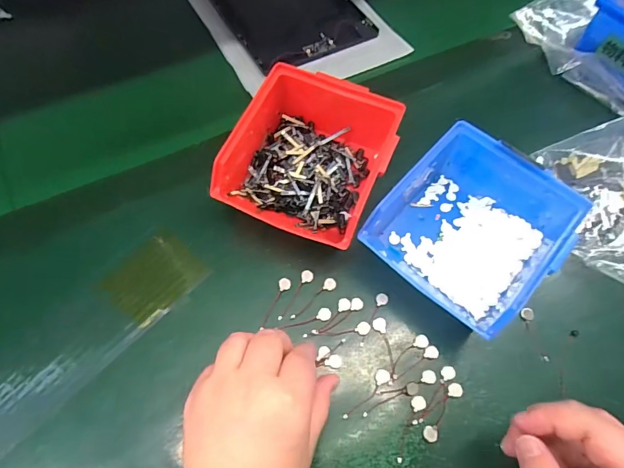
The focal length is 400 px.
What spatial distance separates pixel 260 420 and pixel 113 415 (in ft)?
0.439

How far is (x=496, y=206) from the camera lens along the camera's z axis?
1.179 ft

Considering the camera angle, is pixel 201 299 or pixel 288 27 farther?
pixel 288 27

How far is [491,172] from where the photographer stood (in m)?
0.339

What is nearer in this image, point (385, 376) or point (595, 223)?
point (385, 376)

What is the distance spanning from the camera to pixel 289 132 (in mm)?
380

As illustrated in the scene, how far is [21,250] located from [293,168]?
239 mm

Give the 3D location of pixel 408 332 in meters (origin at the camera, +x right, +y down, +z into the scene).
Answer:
(0.075, 0.077, 0.312)

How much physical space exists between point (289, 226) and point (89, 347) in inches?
7.01

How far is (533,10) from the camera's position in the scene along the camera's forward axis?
46.0cm

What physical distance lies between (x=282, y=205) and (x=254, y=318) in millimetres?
99

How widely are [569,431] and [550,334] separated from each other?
0.132m

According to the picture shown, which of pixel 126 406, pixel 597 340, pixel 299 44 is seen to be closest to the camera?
pixel 126 406

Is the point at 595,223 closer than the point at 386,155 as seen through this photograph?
No

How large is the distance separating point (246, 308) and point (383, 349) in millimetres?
113

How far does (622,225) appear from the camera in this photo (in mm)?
344

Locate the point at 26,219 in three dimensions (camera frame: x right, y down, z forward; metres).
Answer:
(-0.246, -0.012, 0.342)

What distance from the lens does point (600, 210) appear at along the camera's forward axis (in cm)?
34.7

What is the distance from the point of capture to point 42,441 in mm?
272

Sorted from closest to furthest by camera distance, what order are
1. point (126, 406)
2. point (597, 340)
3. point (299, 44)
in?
point (126, 406) < point (597, 340) < point (299, 44)

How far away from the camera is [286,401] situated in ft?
0.733

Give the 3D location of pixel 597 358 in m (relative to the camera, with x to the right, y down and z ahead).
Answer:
(0.223, 0.098, 0.311)

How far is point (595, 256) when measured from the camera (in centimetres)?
34.0
